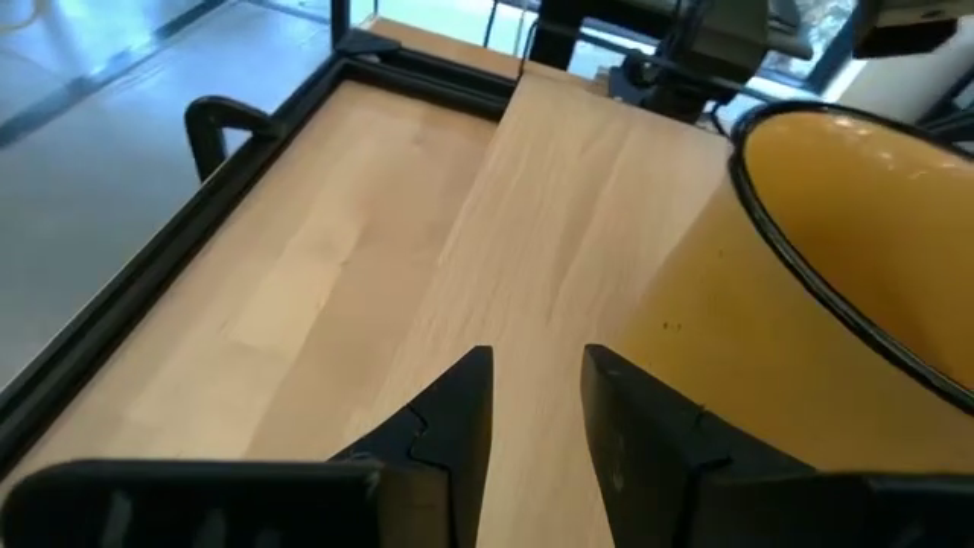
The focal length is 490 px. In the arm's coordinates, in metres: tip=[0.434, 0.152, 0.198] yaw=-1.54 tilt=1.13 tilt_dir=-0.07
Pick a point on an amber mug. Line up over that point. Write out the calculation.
Amber mug: pixel (802, 320)
Going straight down, the gripper lands: below the image
Error right in the image ~ 0.044 m
Error up in the image ~ -0.003 m
Image right, in the arm's axes = (cos(yaw), sin(yaw)) = (cos(-1.54), sin(-1.54)) = (0.031, -1.000)
Image up, in the arm's axes = (-sin(yaw), cos(yaw)) = (1.000, 0.031)
Move = error right * image right + error up * image up = 0.044 * (0.031, -1.000) + (-0.003) * (1.000, 0.031) = (-0.002, -0.044) m
Goal = tip + move = (0.434, 0.152) + (-0.002, -0.044) = (0.432, 0.108) m
Distance to move = sqrt((-0.002)**2 + (-0.044)**2) = 0.044 m
Lined up before moving (within 0.02 m)? 0.044 >= 0.02, so no
